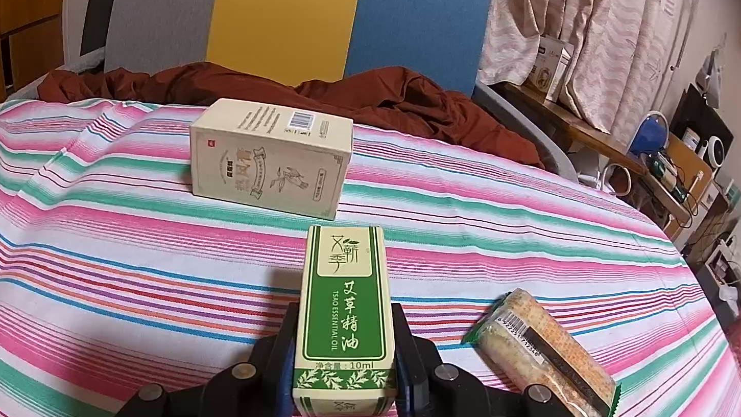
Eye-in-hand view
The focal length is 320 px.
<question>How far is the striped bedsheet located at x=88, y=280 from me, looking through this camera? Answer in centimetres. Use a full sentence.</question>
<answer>In camera coordinates, the striped bedsheet has a depth of 12.4 cm.</answer>
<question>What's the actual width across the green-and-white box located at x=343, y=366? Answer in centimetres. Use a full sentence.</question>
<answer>To fit around the green-and-white box located at x=343, y=366, the fingers should spread 3.0 cm.</answer>
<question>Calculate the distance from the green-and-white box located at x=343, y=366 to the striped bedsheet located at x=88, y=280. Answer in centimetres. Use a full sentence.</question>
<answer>A straight line from the green-and-white box located at x=343, y=366 to the striped bedsheet located at x=88, y=280 would be 14.1 cm long.</answer>
